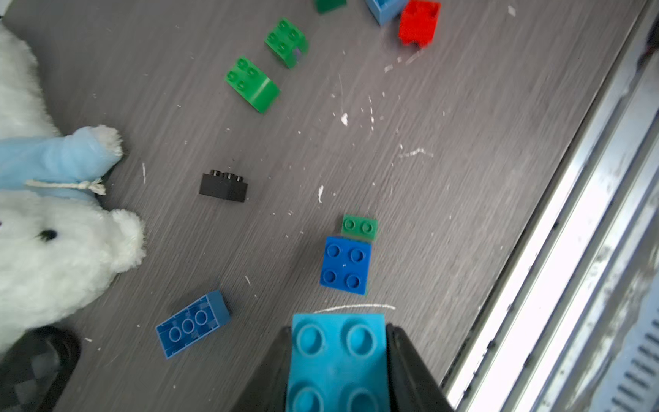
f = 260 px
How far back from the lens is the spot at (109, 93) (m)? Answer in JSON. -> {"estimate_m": 0.318}
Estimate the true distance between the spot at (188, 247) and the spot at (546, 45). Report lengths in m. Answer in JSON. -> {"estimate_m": 0.400}
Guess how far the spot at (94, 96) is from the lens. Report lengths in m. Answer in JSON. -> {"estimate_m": 0.322}
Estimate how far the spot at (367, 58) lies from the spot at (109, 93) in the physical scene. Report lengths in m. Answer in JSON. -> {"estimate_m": 0.317}
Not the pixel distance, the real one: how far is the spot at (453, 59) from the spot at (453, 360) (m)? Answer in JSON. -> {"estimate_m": 0.260}
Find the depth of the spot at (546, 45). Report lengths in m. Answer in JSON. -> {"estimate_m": 0.223}
